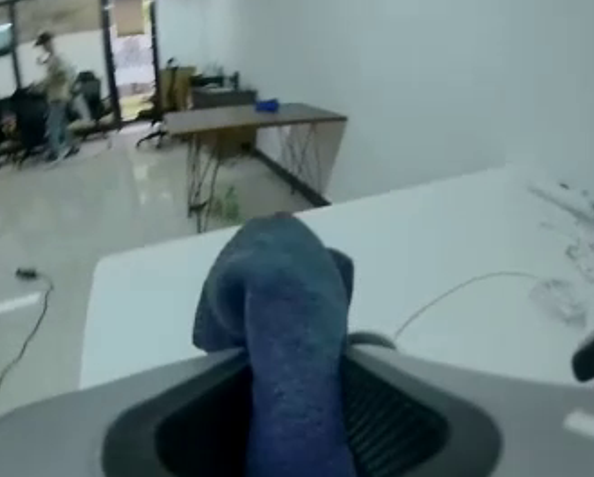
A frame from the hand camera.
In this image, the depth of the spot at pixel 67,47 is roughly 292.1 cm.
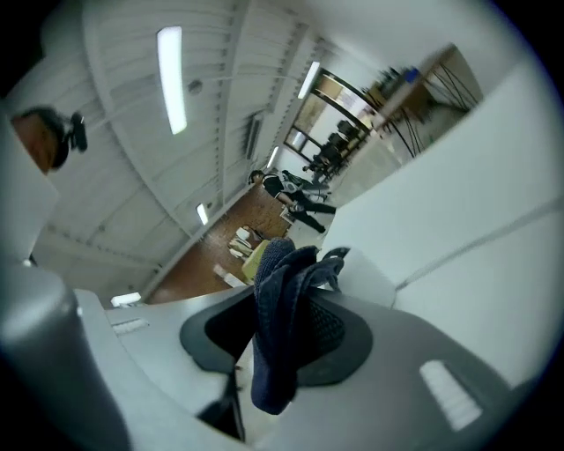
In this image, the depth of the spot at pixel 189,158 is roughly 217.9 cm.
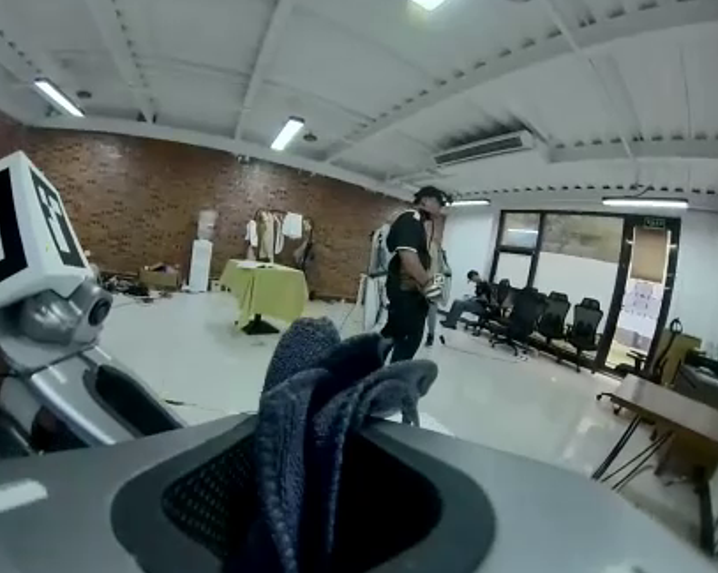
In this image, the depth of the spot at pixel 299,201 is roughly 463.5 cm.
